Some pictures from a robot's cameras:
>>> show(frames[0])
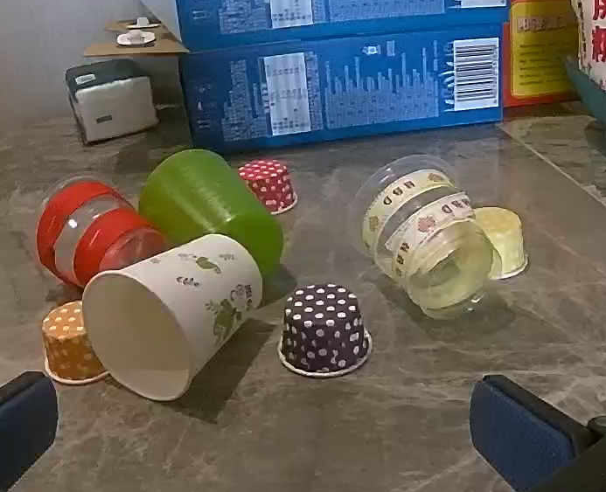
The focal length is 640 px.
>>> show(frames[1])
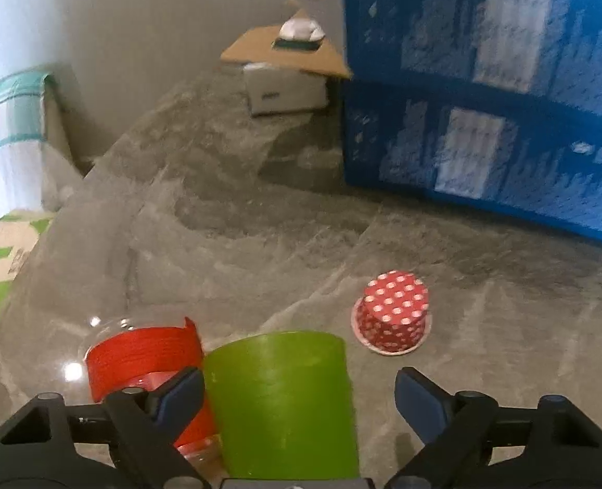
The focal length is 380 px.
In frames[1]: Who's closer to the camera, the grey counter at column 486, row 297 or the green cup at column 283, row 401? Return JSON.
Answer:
{"answer": "green cup"}
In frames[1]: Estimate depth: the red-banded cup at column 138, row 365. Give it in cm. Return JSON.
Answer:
{"answer_cm": 16.4}
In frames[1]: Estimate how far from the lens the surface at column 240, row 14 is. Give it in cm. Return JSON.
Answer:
{"answer_cm": 45.9}
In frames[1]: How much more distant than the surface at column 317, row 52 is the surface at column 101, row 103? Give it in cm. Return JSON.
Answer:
{"answer_cm": 37.0}
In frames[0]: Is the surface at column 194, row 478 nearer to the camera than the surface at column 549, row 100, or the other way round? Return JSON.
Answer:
{"answer": "surface at column 194, row 478"}
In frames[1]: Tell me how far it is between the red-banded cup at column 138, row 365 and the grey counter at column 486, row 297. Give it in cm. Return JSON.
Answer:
{"answer_cm": 21.9}
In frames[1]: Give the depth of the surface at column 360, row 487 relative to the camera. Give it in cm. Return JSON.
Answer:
{"answer_cm": 5.4}
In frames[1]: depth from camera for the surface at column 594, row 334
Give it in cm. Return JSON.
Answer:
{"answer_cm": 21.3}
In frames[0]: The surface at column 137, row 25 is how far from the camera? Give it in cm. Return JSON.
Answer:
{"answer_cm": 69.1}
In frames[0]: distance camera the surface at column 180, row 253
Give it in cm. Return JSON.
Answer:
{"answer_cm": 32.9}
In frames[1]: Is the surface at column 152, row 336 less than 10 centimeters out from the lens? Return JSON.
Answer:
{"answer": false}
